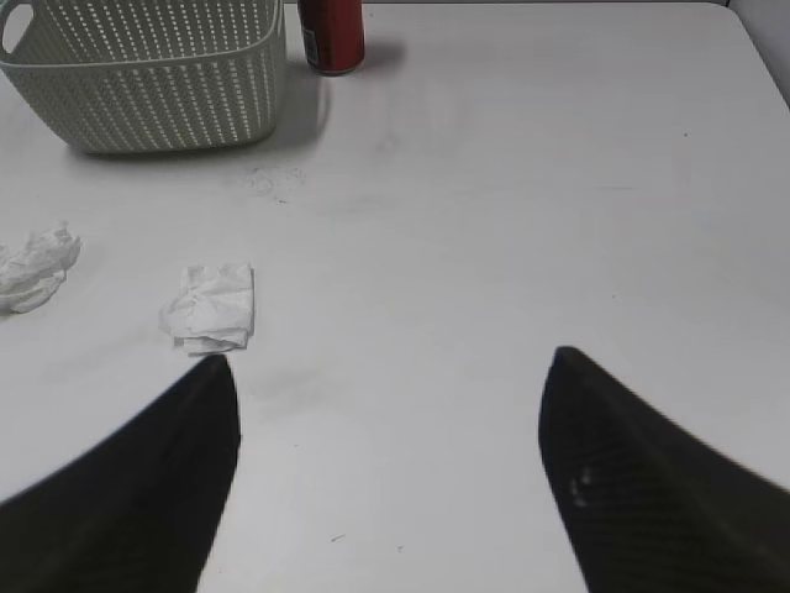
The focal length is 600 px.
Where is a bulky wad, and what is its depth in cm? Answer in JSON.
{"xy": [35, 266], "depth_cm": 40.3}
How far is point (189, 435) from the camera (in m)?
0.093
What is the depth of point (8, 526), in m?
0.066
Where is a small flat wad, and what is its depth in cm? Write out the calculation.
Position in the image: (211, 307)
Opposite edges: (166, 309), (253, 309)
Span in pixels = 253 - 166 = 87 px
Real span ≈ 5.7 cm
Depth = focal length × real span / span in pixels = 600 × 5.7 / 87 = 39.3 cm
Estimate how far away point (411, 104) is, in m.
0.526
